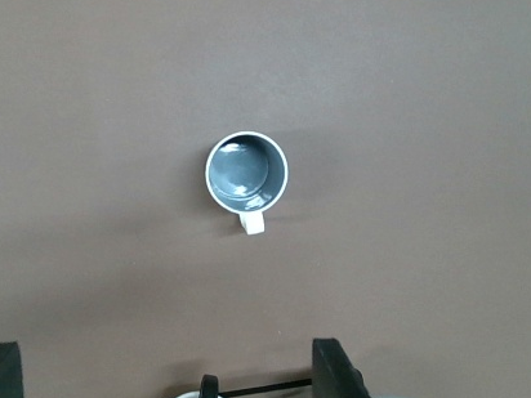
the cup near (246, 169) vert. offset from the gripper axis, wrist cam - Up by 0.3 inches
end effector to the cup near (246, 169) axial - 17.0 inches
the cup near (246, 169) sideways correction - Right by 2.7 inches
